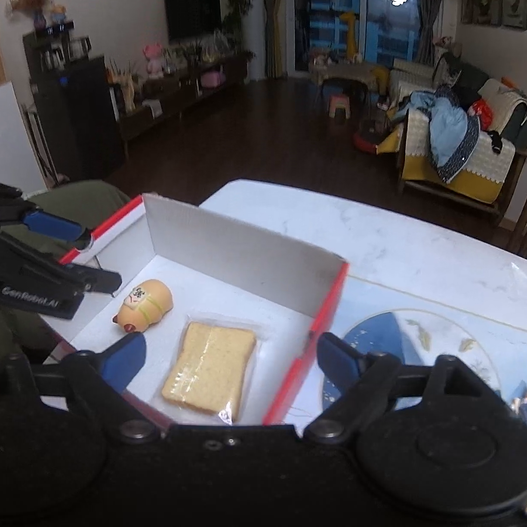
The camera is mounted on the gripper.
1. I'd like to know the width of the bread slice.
roughly 7.2 centimetres
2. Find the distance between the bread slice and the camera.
roughly 30.8 centimetres
